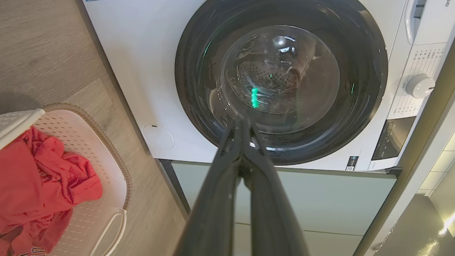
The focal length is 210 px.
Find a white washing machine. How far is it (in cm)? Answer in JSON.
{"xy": [293, 38], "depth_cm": 45.3}
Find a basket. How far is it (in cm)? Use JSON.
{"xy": [62, 120], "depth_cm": 35.6}
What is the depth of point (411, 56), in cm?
42.1
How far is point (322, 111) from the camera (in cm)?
53.0
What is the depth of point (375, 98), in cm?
44.7
